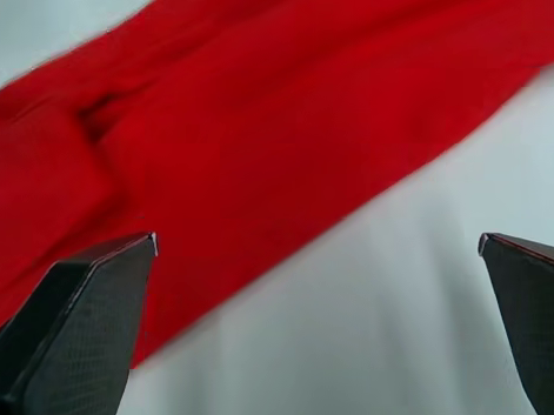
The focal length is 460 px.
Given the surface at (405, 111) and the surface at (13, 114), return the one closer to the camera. surface at (405, 111)
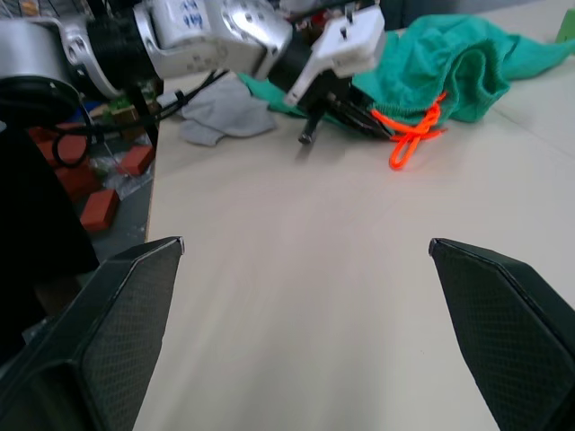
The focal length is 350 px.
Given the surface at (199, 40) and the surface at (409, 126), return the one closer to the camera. surface at (199, 40)
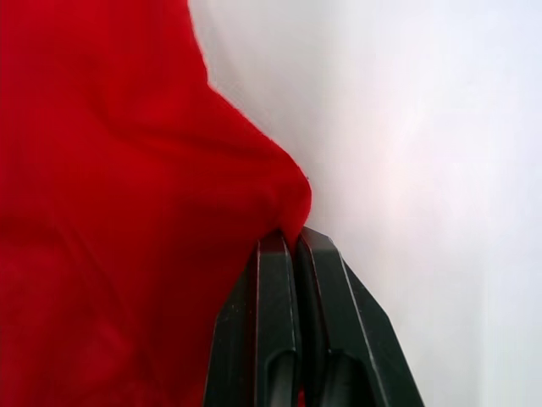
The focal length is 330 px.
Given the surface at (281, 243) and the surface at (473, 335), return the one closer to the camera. surface at (281, 243)
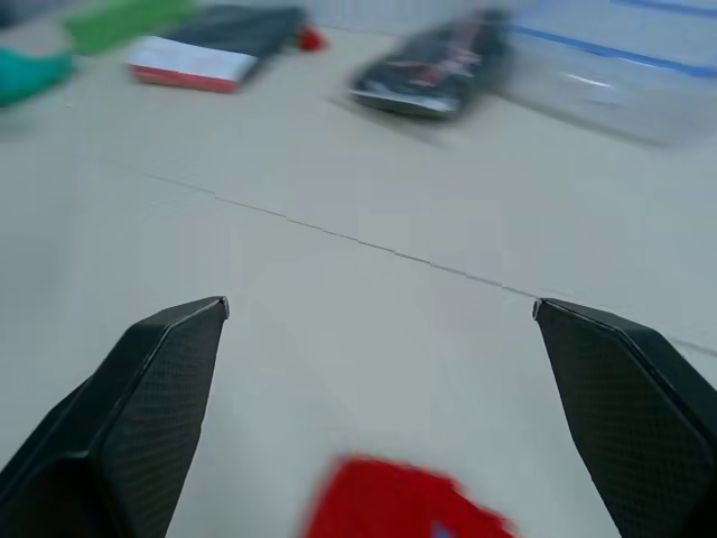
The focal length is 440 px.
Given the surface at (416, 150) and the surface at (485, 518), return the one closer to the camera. surface at (485, 518)
